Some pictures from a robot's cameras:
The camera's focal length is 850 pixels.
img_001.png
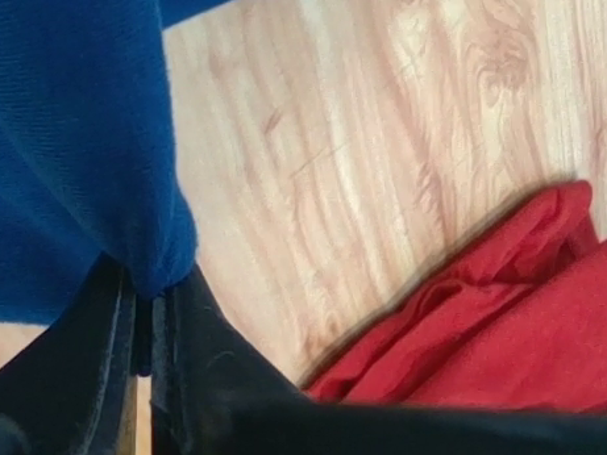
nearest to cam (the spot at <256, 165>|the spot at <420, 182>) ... The spot at <256, 165>
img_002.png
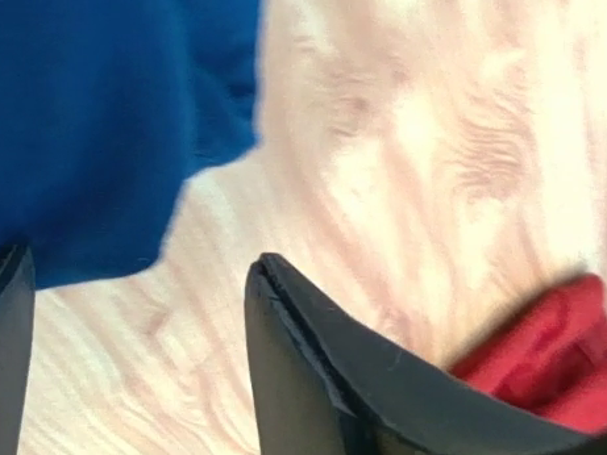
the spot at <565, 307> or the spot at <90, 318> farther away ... The spot at <565, 307>
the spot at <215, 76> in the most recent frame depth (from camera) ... 178 mm
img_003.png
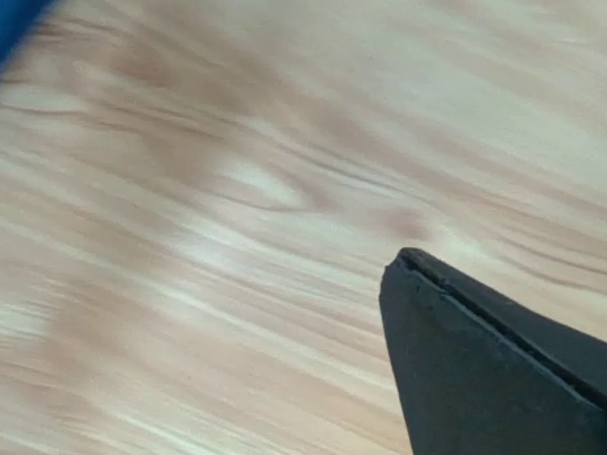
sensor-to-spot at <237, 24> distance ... 218 mm
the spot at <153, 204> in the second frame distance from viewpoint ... 170 mm
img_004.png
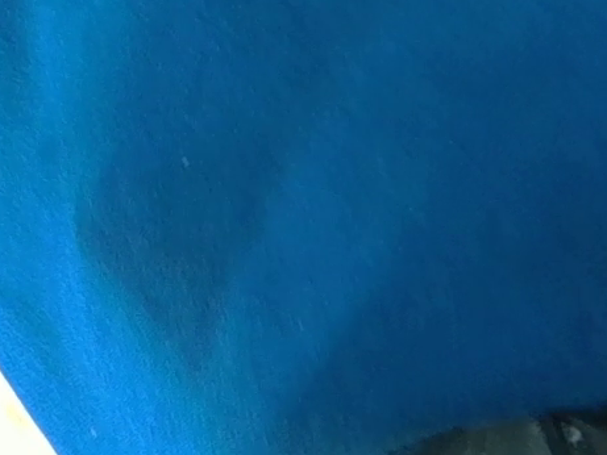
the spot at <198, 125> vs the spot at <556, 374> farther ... The spot at <198, 125>
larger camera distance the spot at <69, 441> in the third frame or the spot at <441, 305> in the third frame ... The spot at <69, 441> in the third frame
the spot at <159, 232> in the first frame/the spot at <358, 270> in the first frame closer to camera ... The spot at <159, 232> in the first frame
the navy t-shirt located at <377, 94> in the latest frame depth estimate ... 110 mm
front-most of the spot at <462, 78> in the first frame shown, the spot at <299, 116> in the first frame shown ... The spot at <299, 116> in the first frame shown
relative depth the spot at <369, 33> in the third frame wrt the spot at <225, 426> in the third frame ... -38 mm
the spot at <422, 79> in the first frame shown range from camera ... 366 mm
